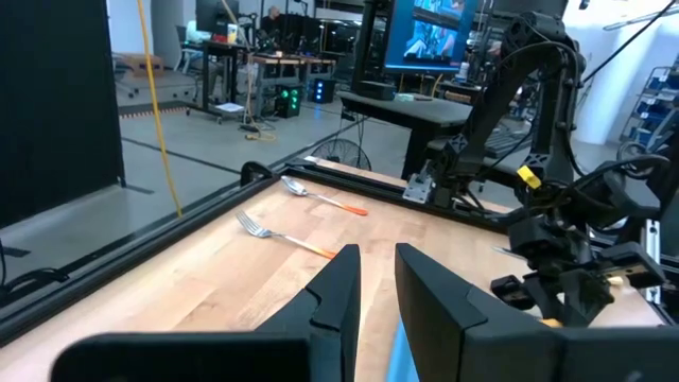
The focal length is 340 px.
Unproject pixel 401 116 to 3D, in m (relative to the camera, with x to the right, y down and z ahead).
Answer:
(0.221, -0.293, 1.282)

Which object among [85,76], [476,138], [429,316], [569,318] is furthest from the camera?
[85,76]

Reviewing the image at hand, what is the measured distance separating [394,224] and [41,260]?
204.6cm

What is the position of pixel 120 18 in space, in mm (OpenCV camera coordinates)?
(-3210, -2551, 4916)

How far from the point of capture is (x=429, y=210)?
0.784 meters

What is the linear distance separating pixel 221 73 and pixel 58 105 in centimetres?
324.2

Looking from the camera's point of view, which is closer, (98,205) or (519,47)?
(519,47)

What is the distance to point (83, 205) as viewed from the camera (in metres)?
2.371

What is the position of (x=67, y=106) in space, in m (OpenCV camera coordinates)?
(-1.750, -0.562, 2.163)

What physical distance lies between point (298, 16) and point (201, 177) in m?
3.218

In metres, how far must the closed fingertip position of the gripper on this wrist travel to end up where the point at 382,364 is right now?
0.320

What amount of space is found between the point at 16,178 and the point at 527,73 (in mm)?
2578

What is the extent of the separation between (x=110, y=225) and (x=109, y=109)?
2.961 ft

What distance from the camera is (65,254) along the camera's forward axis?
1878 mm

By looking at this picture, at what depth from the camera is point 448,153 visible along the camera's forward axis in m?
0.724

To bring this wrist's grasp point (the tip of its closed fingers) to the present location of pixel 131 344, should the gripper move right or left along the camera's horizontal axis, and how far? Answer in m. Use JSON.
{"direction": "left", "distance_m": 0.032}

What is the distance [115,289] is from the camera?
1.367 ft

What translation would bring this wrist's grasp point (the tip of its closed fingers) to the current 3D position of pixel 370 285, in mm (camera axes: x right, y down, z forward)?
(32, 116, 399)

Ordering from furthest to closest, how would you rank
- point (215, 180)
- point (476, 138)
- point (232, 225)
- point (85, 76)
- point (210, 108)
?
point (210, 108), point (215, 180), point (85, 76), point (476, 138), point (232, 225)

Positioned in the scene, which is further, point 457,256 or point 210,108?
point 210,108

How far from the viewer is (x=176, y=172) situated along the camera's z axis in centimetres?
314.4

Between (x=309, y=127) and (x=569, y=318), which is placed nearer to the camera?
(x=569, y=318)

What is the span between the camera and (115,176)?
2.683 m

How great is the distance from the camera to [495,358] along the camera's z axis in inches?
1.93

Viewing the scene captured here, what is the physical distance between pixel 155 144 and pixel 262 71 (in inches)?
78.88

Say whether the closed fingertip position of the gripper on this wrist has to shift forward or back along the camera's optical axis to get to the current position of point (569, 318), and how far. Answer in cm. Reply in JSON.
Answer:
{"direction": "forward", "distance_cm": 27.9}

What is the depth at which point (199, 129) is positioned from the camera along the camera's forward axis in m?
4.450
